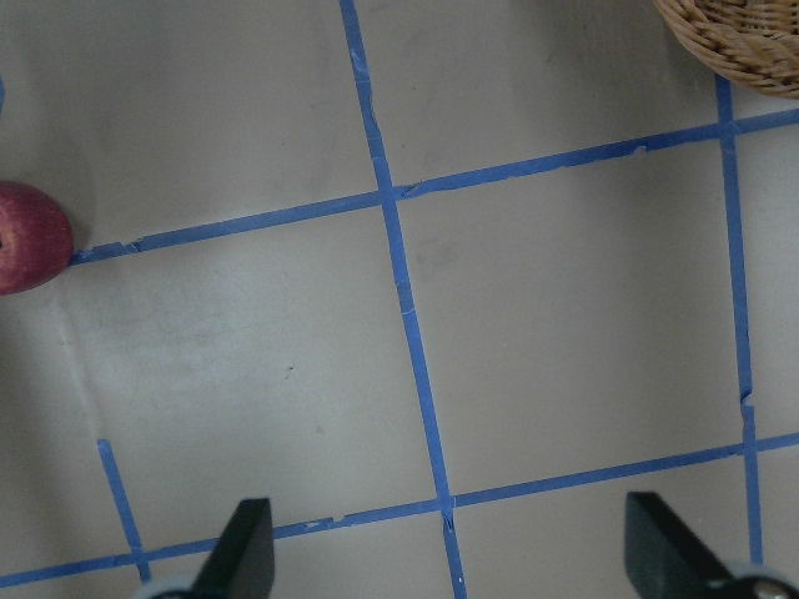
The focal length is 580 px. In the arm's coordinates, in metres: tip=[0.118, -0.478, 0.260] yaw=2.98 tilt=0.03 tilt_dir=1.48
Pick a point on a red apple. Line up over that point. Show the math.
Red apple: at (34, 227)
Going straight down, the gripper lands at: (418, 329)
Gap right in the image: about -0.237 m
Gap up in the image: about 0.081 m
Image right, in the arm's axes = (cos(yaw), sin(yaw)) = (cos(2.98), sin(2.98)) = (-0.987, 0.161)
Image up, in the arm's axes = (-sin(yaw), cos(yaw)) = (-0.161, -0.987)
Move = gap right * image right + gap up * image up = -0.237 * (-0.987, 0.161) + 0.081 * (-0.161, -0.987) = (0.221, -0.118) m
Goal = tip + move = (0.118, -0.478) + (0.221, -0.118) = (0.339, -0.596) m
Length of the move = sqrt(0.221^2 + (-0.118)^2) = 0.251 m
Already lined up (within 0.02 m)? 0.251 >= 0.02, so no
